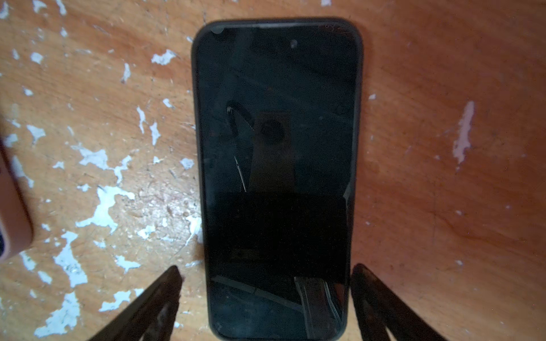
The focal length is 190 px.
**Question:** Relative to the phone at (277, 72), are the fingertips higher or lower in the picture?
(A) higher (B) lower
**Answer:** B

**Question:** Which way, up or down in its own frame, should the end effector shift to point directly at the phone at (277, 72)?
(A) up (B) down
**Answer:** A

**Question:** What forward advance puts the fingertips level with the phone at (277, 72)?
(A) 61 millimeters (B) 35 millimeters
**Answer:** B

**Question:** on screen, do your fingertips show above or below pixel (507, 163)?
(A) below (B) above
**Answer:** A

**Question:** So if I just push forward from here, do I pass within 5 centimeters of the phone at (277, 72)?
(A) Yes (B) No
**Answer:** B

